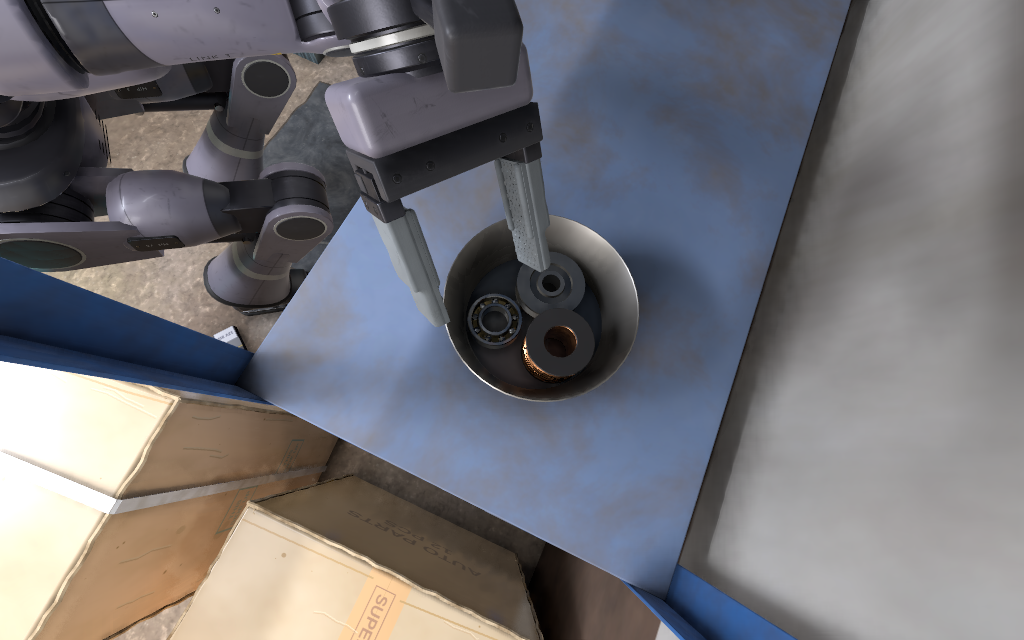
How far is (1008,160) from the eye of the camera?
277 millimetres

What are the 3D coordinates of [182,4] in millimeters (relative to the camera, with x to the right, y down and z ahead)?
(-262, -251, 334)

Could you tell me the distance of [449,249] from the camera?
0.43 metres

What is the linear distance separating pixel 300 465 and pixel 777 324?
0.86 meters

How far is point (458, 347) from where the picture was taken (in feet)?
1.15

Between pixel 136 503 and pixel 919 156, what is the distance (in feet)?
2.69

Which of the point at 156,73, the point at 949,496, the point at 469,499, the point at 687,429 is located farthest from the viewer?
the point at 156,73

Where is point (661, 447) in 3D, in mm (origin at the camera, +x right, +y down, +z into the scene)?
(140, 119, 393)

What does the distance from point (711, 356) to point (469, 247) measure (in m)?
0.26

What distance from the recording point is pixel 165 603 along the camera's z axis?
0.57 metres

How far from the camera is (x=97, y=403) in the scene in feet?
1.46

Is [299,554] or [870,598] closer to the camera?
[870,598]

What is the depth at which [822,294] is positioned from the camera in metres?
0.40

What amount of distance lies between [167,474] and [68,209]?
1.478ft

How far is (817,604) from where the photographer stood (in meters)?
0.26

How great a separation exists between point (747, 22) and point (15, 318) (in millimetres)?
757

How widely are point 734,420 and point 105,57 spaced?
659 mm

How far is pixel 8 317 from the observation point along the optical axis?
7.81 inches

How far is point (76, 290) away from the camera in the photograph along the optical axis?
221 mm

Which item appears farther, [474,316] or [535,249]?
[474,316]

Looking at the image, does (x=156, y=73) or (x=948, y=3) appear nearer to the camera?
(x=948, y=3)

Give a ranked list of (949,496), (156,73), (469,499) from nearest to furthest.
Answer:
(949,496) → (469,499) → (156,73)

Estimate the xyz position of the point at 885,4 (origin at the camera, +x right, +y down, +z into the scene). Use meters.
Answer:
(0.491, -0.415, 0.551)
